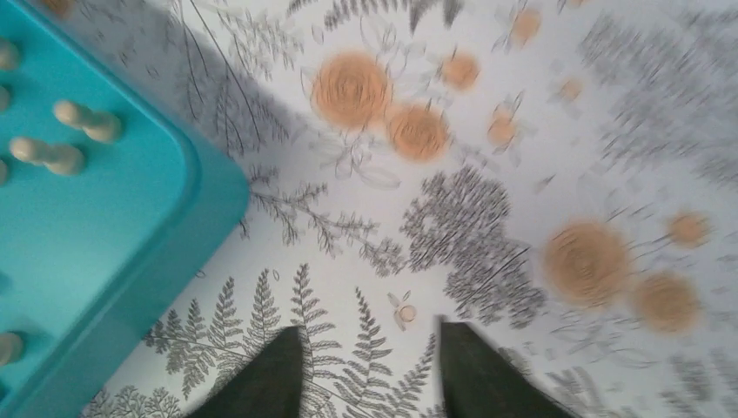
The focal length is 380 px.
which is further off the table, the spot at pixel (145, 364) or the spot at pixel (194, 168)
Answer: The spot at pixel (194, 168)
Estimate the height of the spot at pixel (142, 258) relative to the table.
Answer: About 5.4 centimeters
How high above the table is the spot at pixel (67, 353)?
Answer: About 5.3 centimeters
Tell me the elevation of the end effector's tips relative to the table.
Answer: About 8.8 centimeters
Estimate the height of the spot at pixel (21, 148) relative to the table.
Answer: About 3.0 centimeters
